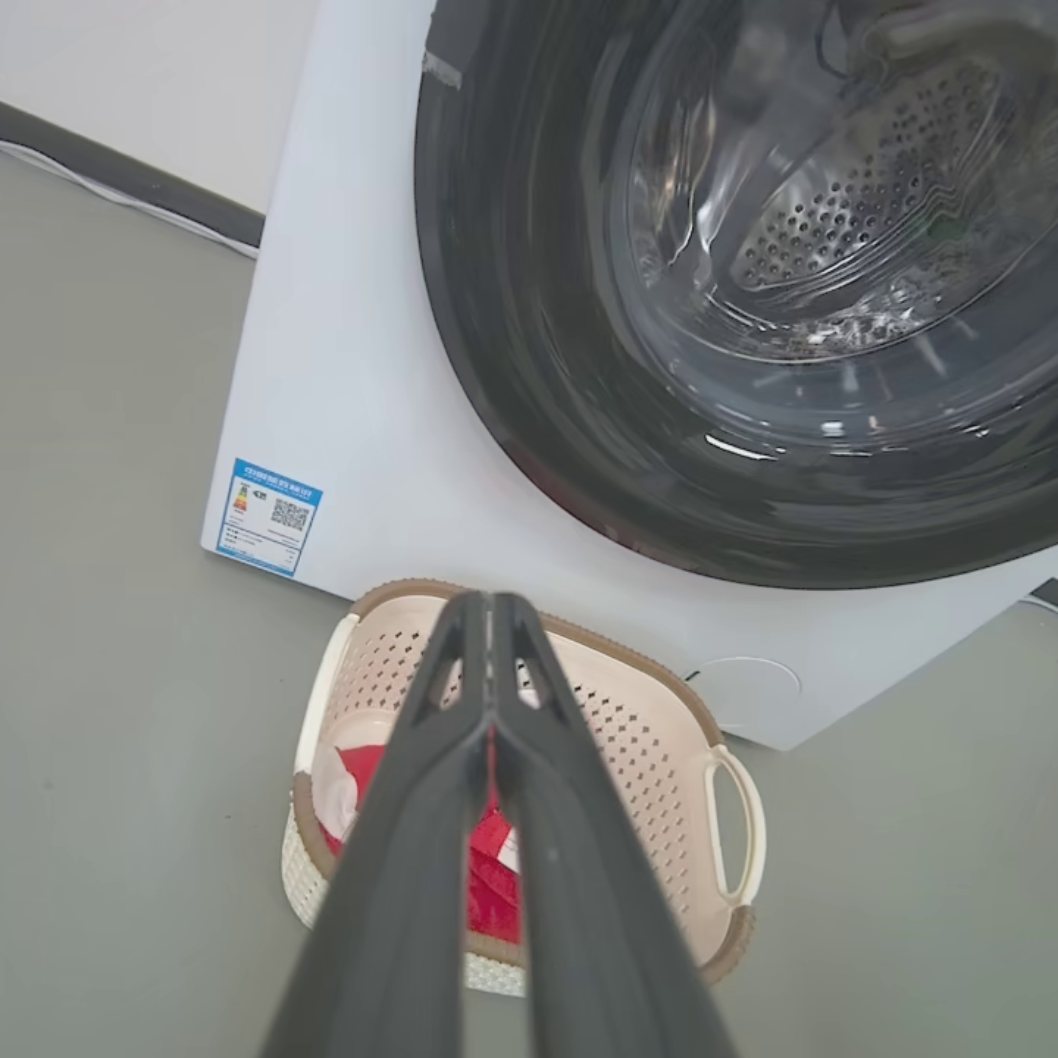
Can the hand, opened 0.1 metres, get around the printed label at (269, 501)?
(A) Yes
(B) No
A

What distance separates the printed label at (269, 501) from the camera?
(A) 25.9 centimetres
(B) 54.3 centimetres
B

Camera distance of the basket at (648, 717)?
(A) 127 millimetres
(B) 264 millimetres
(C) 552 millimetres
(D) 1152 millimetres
C

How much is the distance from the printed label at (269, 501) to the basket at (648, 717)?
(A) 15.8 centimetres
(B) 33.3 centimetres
B

